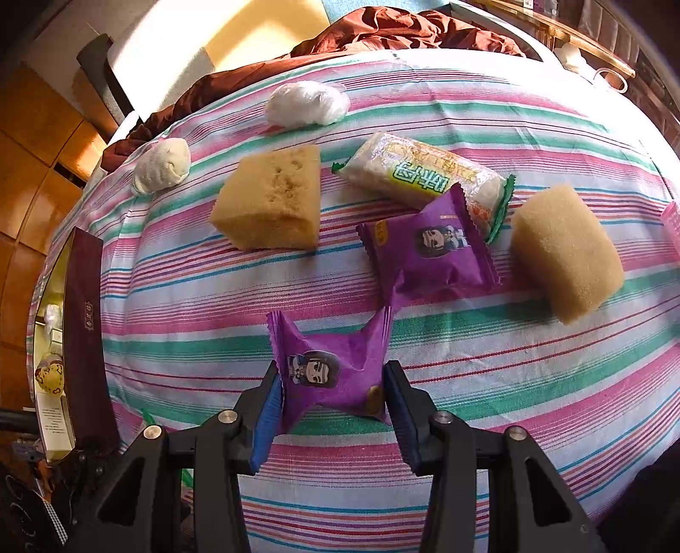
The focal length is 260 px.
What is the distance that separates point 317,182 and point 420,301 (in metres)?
0.089

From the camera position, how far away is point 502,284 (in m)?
0.122

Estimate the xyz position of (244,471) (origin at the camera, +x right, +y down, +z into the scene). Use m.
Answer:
(-0.026, 0.051, 0.060)

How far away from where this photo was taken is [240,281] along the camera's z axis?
16.3cm

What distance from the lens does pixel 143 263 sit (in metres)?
0.198

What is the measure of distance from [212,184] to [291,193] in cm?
11.7

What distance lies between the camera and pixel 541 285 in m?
0.109

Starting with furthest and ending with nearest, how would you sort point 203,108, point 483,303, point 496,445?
1. point 203,108
2. point 483,303
3. point 496,445

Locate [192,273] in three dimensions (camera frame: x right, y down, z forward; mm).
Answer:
(-108, -18, 177)

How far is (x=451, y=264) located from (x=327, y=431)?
4.00 inches

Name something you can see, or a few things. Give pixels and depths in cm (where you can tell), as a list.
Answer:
- purple snack packet [335,370]: 9.6 cm
- sheet [191,298]: 17.0 cm
- brown blanket [383,29]
- dark maroon wall [87,332]
- green-and-white cracker packet [425,175]: 13.1 cm

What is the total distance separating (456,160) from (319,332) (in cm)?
13.2

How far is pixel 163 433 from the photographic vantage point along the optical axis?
2.43 inches

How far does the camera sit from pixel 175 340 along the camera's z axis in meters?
0.164

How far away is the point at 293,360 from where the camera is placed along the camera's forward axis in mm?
103

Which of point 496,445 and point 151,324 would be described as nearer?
point 496,445

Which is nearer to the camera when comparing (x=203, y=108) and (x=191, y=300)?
(x=191, y=300)

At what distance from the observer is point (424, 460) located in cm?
6.1
